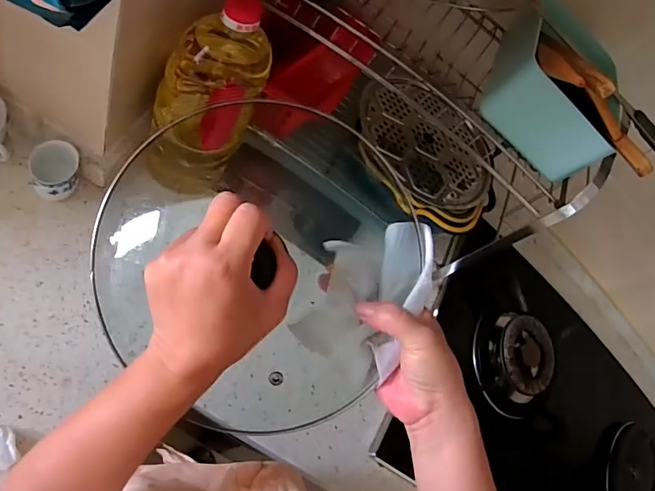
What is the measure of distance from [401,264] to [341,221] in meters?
0.41

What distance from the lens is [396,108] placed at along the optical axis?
65.7 cm

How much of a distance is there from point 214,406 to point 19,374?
0.23 m

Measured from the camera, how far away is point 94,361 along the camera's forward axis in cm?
49.1

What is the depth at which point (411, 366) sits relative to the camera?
0.33 m

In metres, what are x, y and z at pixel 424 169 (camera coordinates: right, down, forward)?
(0.127, -0.101, 0.631)

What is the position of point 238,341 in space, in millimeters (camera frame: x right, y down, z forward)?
(-54, 58, 293)

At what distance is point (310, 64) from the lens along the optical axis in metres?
0.60

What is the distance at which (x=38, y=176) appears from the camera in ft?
1.61

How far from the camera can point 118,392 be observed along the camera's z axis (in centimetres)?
28.6

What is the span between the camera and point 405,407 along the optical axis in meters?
0.34

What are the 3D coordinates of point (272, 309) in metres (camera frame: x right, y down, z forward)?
(-0.034, 0.040, 0.306)

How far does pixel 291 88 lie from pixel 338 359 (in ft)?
1.20

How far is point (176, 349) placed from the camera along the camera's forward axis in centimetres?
29.1

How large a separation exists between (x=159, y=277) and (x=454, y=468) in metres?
0.24

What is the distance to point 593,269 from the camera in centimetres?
89.8
